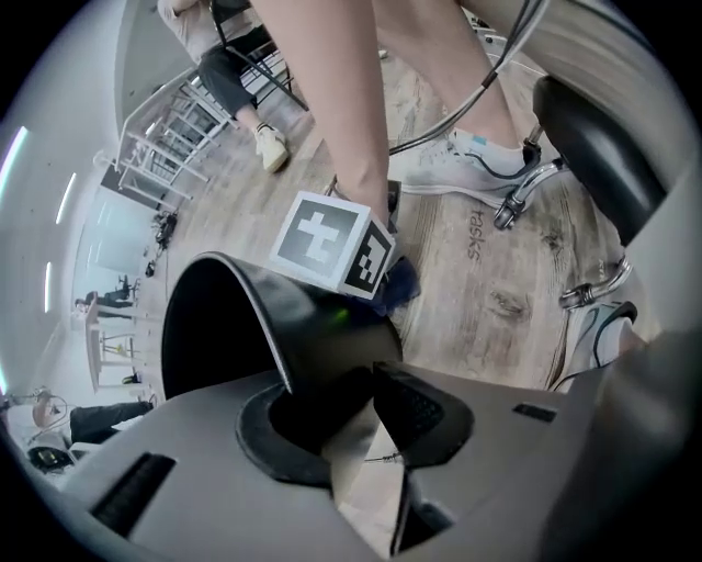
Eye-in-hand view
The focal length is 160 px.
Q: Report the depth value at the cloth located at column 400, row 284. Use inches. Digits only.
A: 10.6
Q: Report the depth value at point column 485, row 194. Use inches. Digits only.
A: 9.3
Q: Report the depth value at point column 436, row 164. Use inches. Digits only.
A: 9.4
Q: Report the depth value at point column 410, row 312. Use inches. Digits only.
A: 10.8
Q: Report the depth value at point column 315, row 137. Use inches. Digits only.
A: 19.4
